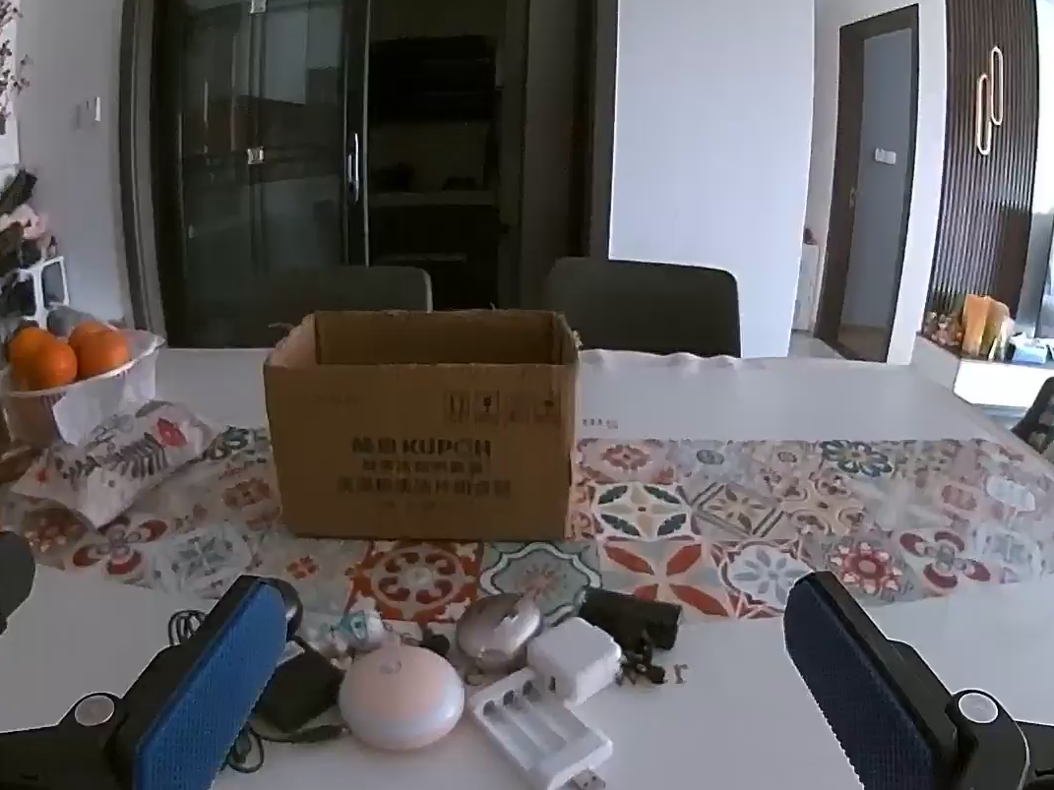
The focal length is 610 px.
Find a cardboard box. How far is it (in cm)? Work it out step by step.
Pixel: (411, 426)
Edges: (269, 425), (575, 425)
Size in the image = 575 - 269 = 306 px
Physical size ≈ 22.6 cm
Distance from the camera = focal length * physical size / size in the image = 610 * 22.6 / 306 = 45.1 cm
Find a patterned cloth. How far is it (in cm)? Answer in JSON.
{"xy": [717, 528], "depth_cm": 50.0}
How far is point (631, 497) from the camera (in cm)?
54.7
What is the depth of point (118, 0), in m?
1.30
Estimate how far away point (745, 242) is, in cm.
167.1
